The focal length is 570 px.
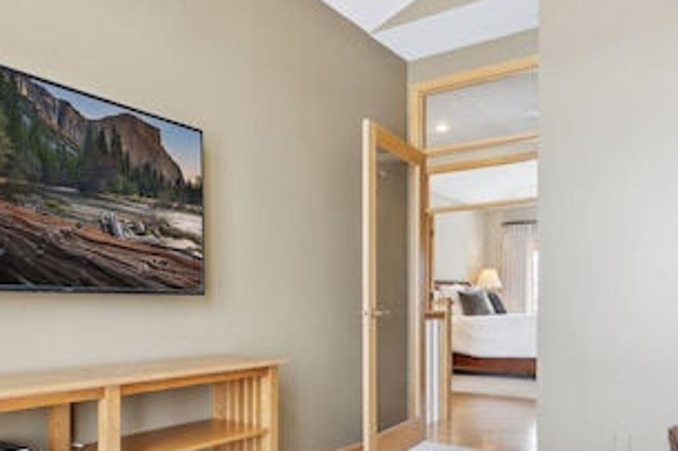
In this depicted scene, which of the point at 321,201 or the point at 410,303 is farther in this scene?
the point at 410,303

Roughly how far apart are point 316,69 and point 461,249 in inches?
247

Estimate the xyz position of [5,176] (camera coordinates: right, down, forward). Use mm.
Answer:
(-1103, -150, 1881)

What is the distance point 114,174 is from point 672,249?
8.47 feet

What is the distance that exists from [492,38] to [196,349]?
9.37 ft

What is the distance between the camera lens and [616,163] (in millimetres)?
2991

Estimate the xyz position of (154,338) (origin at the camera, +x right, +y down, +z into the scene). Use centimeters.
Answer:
(-79, 50, 237)

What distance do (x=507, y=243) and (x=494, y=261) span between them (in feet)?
1.29

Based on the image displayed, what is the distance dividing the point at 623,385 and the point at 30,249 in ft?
9.03

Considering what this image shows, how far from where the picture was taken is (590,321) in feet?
9.71

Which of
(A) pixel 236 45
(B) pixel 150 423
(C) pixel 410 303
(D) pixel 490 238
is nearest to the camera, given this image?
(B) pixel 150 423

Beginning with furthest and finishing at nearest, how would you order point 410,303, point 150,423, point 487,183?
point 487,183 > point 410,303 > point 150,423

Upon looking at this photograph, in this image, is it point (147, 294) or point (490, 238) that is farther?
point (490, 238)

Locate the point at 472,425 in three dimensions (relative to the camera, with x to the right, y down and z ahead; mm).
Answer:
(1065, 1624, 4410)

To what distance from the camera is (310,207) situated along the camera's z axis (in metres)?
3.30

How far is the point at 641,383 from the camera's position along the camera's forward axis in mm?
2782

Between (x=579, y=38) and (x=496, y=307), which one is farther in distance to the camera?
(x=496, y=307)

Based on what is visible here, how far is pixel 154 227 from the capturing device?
92.7 inches

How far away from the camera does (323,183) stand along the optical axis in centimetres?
342

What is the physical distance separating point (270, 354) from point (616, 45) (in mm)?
2402

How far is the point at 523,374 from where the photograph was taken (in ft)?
22.1

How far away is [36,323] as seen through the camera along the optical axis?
1.98 metres

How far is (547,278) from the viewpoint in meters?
3.10
